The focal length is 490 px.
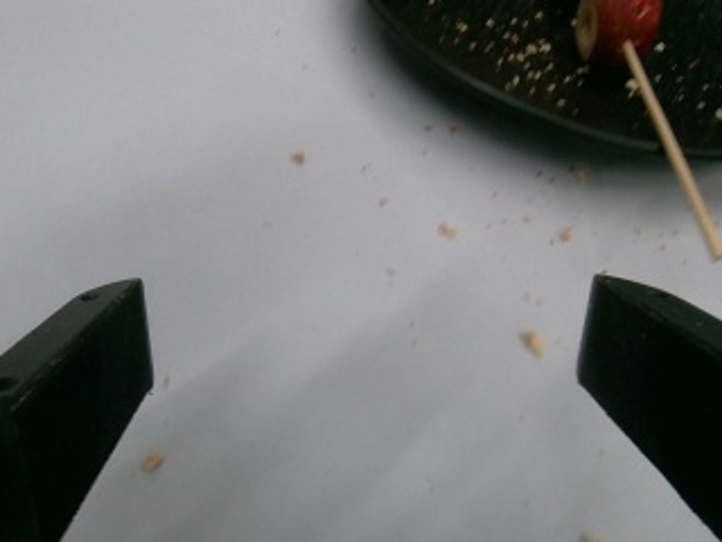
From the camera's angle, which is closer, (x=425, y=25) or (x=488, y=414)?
(x=488, y=414)

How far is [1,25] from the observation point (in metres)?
0.177

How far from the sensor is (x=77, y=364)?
0.066 meters

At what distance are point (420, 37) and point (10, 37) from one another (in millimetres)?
155

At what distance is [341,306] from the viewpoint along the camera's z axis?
0.138 metres

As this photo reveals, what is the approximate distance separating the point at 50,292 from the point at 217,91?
0.093 metres

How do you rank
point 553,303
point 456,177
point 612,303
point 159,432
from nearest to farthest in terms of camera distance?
point 612,303 < point 159,432 < point 553,303 < point 456,177

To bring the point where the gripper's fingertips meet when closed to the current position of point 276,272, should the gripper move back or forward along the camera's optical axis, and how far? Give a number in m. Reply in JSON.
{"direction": "forward", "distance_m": 0.026}

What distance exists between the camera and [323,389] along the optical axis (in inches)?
4.93

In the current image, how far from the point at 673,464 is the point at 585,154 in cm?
13.2

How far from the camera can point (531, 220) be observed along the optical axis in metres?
0.165

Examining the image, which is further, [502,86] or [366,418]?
[502,86]

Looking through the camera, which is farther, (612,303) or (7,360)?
(612,303)

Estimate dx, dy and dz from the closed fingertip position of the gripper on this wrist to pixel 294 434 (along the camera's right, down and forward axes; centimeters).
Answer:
(-1.5, 3.2, 0.4)

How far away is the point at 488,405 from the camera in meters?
0.130

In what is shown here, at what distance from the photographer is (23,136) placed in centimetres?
15.2

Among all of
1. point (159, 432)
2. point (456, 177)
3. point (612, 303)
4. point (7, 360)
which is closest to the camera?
point (7, 360)

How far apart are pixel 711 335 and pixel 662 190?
0.408ft

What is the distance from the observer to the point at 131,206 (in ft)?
0.473

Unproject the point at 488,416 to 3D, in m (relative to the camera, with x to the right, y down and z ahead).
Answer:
(0.032, 0.037, 0.129)

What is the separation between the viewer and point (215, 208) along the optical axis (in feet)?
0.487

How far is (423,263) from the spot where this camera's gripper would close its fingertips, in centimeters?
4.2

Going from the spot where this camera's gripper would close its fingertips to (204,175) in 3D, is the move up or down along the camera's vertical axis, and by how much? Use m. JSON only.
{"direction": "up", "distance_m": 0.039}

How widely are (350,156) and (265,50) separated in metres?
0.063

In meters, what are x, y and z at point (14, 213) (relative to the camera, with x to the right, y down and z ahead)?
(-0.104, -0.017, 0.137)

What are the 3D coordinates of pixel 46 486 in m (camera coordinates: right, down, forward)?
(-0.041, 0.028, 0.059)

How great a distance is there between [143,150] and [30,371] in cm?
11.5
